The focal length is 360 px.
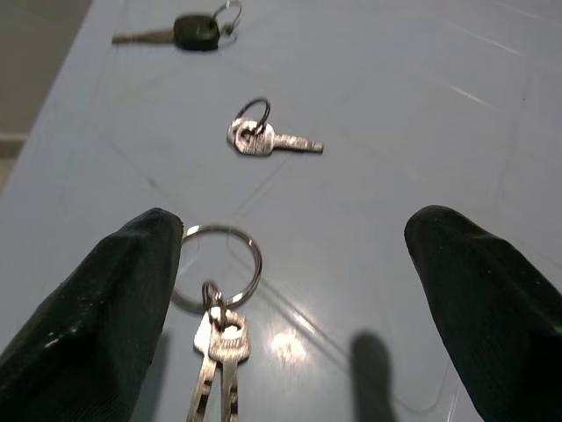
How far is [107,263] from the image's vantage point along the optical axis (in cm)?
6.9

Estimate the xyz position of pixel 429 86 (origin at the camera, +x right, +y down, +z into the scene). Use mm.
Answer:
(109, -85, 258)

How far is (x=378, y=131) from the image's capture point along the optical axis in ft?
0.714

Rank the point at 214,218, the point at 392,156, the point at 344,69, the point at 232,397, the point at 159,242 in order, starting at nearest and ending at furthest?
1. the point at 159,242
2. the point at 232,397
3. the point at 214,218
4. the point at 392,156
5. the point at 344,69

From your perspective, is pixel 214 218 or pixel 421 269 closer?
pixel 421 269

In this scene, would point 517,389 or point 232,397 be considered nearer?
point 517,389

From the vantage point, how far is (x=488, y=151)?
0.216 metres

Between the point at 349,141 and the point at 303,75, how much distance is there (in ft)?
0.237

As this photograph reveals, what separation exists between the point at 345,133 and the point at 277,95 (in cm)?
5.3

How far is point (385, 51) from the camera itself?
0.941ft

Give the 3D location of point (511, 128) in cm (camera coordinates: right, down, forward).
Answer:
(15.3, -4.9, 23.3)

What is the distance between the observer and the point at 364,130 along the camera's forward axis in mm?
217

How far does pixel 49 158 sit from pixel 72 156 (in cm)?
1.1

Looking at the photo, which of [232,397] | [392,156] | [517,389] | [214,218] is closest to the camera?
[517,389]

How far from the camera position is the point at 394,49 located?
0.289 m

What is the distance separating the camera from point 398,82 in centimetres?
25.8

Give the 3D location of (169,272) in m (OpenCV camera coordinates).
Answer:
(-0.029, 0.018, 0.093)

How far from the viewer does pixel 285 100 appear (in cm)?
23.0

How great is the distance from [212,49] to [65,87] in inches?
3.93

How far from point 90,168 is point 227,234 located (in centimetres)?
8.1

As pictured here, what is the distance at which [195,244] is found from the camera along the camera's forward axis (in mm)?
156

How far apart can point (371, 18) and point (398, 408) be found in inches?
12.47

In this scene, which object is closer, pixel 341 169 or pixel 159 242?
pixel 159 242
